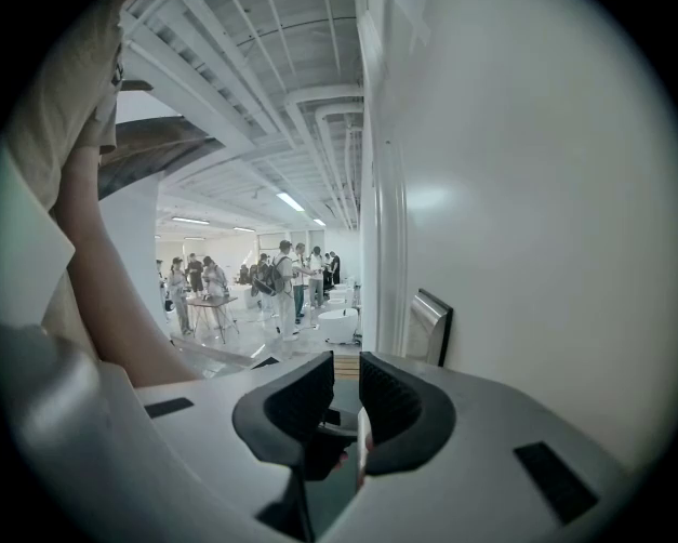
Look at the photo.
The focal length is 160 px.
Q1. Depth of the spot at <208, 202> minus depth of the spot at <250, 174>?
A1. 0.74 m

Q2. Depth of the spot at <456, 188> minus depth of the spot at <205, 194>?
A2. -2.53 m

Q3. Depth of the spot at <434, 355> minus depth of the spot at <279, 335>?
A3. -2.73 m

